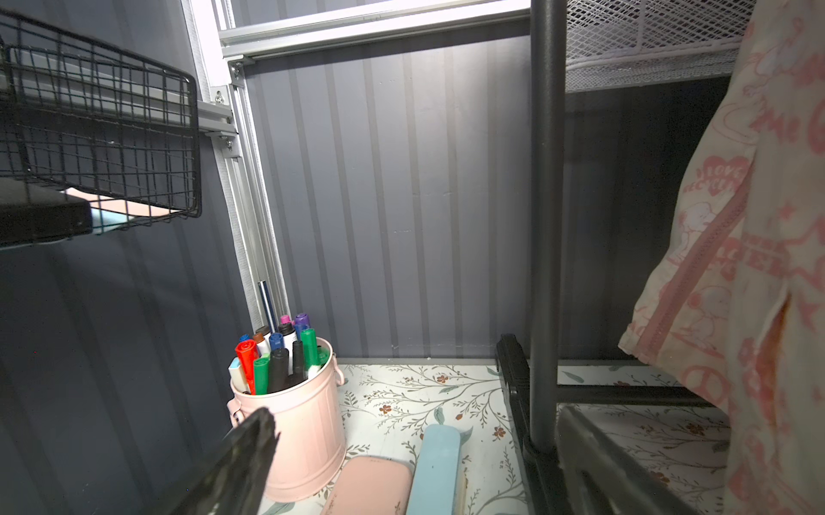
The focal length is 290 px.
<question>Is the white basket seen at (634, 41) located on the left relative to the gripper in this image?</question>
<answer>Nope.</answer>
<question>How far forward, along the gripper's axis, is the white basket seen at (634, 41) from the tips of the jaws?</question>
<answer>The axial distance from the jaws to the white basket seen at (634, 41) is 246 mm.</answer>
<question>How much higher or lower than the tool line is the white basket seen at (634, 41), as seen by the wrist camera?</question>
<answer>Measured in the wrist cam image, the white basket seen at (634, 41)'s vertical distance from the end effector's aim line is 132 mm up.</answer>
